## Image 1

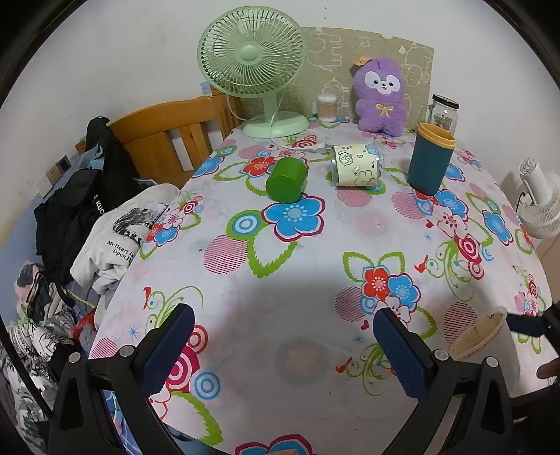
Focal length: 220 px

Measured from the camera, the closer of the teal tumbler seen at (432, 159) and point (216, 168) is the teal tumbler seen at (432, 159).
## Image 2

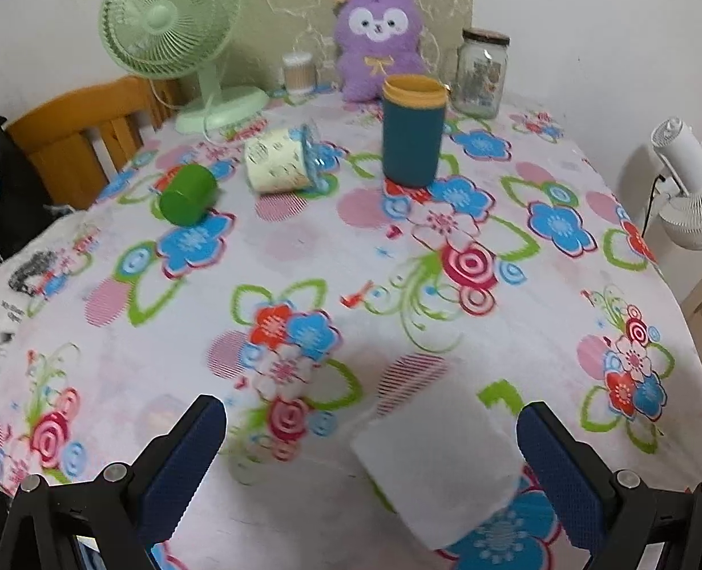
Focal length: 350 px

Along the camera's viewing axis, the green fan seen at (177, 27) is 326 mm out.
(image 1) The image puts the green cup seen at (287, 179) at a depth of 270 mm.
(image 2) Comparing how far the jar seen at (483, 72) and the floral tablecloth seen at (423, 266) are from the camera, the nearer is the floral tablecloth.
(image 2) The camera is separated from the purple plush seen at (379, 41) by 442 mm.
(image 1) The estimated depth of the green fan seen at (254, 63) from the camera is 295 mm.
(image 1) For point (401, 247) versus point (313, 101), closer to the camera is point (401, 247).
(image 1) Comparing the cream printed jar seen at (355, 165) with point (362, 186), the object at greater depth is point (362, 186).
